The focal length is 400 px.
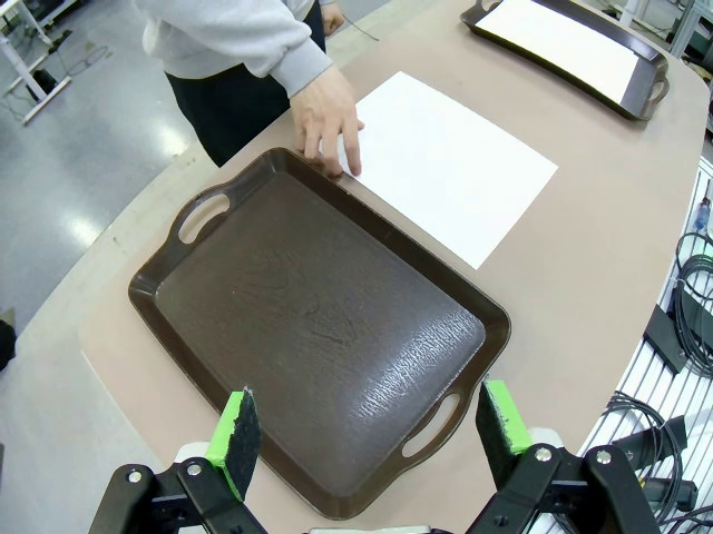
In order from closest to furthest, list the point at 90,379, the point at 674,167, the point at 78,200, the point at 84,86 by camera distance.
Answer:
the point at 674,167, the point at 90,379, the point at 78,200, the point at 84,86

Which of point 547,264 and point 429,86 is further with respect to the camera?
point 429,86

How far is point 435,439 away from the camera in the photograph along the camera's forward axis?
0.383 m

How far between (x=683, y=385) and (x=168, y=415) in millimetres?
798

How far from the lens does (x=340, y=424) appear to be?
412mm

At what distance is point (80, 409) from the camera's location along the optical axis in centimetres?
132.1

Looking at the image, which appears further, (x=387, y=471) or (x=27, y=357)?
(x=27, y=357)

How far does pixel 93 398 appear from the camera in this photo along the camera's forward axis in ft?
4.379

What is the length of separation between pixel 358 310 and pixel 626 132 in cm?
53.3

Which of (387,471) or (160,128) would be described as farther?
(160,128)

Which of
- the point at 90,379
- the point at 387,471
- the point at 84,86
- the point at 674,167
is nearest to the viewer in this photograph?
the point at 387,471

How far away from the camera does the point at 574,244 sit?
0.471 metres

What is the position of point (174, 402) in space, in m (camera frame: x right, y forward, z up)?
(-0.221, 0.438, -0.157)

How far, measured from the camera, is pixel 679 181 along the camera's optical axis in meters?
0.496

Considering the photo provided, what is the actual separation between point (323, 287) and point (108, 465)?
1.403 metres

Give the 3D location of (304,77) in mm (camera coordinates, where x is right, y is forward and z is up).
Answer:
(-67, 474, 253)

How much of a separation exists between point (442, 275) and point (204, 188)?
346 mm

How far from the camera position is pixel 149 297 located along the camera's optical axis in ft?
1.575

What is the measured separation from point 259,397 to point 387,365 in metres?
0.148

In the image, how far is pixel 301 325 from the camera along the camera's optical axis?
0.456 m

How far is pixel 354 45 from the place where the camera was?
1991mm

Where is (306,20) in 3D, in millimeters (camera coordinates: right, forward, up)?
(-97, 675, 494)

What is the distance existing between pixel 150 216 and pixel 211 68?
4.129ft
